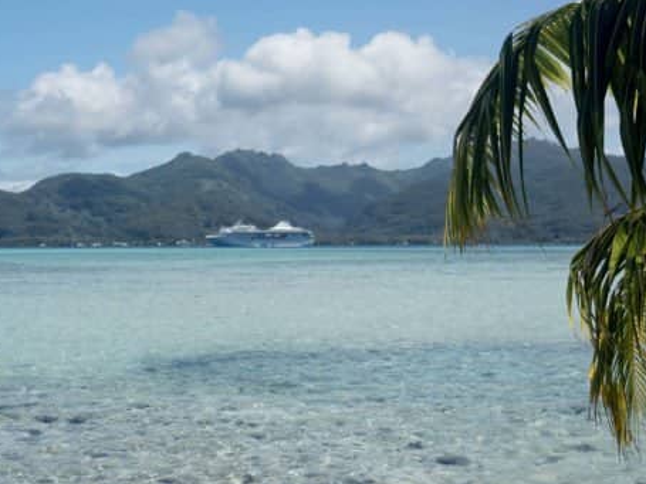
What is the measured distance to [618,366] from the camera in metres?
5.35

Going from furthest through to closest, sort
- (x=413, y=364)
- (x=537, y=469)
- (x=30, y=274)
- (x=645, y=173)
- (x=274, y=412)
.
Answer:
(x=30, y=274) → (x=413, y=364) → (x=274, y=412) → (x=537, y=469) → (x=645, y=173)

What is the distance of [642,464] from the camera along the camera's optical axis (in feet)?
32.9

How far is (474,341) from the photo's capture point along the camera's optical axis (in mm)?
23492

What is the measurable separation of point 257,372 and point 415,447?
7125mm

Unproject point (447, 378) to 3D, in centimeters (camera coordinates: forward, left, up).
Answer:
(1693, -218, -243)

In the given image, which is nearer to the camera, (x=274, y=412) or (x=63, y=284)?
(x=274, y=412)

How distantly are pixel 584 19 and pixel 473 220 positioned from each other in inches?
40.6

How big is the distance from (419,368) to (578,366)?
125 inches

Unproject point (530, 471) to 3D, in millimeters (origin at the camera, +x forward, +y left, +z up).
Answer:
(9810, -2088, -2352)

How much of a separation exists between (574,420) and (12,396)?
330 inches

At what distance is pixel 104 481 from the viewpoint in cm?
901

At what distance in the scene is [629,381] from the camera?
540cm

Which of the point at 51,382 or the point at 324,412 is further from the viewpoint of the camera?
the point at 51,382

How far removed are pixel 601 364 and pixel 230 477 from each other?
503cm

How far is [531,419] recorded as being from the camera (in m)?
12.9

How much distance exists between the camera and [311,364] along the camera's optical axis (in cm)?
1898

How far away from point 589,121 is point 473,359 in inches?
645

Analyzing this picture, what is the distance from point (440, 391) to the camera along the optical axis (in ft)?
50.6

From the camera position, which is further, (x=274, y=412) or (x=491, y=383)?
(x=491, y=383)

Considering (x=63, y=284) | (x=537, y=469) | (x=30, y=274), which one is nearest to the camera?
(x=537, y=469)

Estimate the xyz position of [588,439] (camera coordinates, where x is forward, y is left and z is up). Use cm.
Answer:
(1147, -311, -234)

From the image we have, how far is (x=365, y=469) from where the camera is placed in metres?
9.81
